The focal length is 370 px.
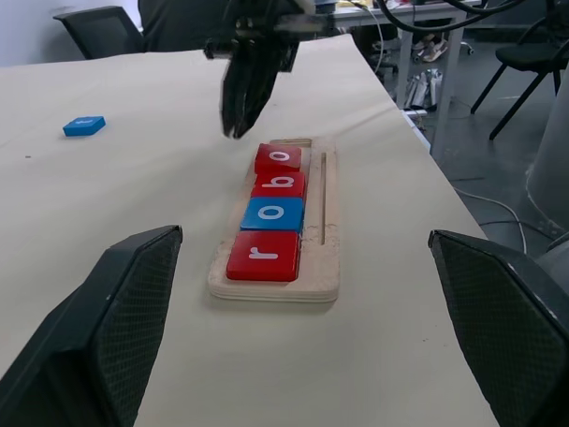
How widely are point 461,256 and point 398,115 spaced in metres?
0.284

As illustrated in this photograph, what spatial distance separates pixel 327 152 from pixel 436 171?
0.254 feet

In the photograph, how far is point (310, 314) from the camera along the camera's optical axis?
0.157m

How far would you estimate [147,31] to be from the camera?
121.9 centimetres

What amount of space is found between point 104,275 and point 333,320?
10.7 centimetres

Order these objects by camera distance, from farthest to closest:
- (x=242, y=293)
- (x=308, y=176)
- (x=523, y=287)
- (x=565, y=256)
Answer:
(x=565, y=256) → (x=308, y=176) → (x=242, y=293) → (x=523, y=287)

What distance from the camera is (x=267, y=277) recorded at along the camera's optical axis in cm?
16.4

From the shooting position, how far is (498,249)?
0.078 m

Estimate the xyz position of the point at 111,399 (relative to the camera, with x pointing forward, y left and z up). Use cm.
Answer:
(6.1, 2.9, -3.2)

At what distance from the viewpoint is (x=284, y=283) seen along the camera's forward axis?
163 mm

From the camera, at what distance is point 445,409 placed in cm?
11.2

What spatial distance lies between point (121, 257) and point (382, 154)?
235 mm

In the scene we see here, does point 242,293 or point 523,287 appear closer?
point 523,287

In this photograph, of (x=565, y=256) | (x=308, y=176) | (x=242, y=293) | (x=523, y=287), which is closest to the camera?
(x=523, y=287)

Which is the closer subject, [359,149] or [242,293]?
[242,293]

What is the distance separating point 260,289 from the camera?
162 mm

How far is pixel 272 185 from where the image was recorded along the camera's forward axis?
0.228 meters

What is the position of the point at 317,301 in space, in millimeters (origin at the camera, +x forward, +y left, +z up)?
(160, -14, -39)

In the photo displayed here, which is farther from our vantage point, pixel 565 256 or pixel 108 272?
pixel 565 256

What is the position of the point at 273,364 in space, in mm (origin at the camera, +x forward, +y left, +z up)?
(137, 4, -57)

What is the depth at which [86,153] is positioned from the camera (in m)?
0.325

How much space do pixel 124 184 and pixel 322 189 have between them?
14.6 centimetres

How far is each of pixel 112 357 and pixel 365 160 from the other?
236mm
